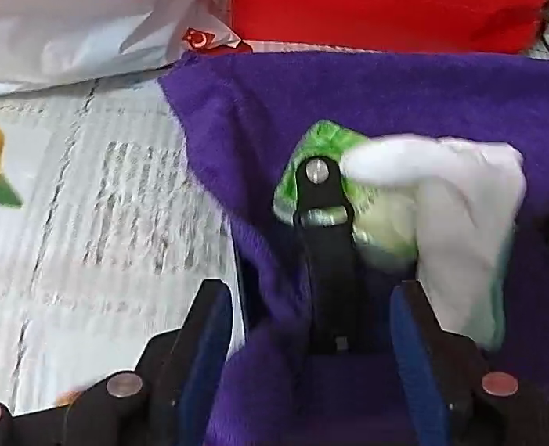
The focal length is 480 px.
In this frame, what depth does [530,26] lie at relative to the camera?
0.29 m

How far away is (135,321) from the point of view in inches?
8.38

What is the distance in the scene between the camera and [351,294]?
21.3 centimetres

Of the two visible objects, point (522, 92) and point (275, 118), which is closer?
point (275, 118)

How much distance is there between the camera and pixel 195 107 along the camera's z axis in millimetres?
238

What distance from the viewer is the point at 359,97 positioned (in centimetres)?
27.1

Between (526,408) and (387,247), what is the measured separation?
0.15 meters

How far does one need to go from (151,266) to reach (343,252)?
0.09 metres

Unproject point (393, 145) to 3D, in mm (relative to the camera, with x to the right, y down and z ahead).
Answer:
(48, -31, 187)

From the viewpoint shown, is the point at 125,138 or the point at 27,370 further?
the point at 125,138

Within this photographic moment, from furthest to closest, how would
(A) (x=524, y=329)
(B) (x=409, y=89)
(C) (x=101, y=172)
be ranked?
(B) (x=409, y=89) → (C) (x=101, y=172) → (A) (x=524, y=329)

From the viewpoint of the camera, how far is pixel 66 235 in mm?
231

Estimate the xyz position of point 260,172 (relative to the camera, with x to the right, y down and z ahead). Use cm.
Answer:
(-0.7, -2.5, 24.3)

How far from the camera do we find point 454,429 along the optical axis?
0.239 feet

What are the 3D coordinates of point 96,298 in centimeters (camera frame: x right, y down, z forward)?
(-8.4, 3.7, 21.6)

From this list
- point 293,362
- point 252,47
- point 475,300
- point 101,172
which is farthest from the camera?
point 252,47

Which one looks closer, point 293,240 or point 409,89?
point 293,240

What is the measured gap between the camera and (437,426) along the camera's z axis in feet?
0.25

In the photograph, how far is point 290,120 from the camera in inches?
10.47

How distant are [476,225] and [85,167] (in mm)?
201

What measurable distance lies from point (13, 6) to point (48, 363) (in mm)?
170

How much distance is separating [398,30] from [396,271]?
17.4 centimetres

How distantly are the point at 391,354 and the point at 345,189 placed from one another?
0.08 metres
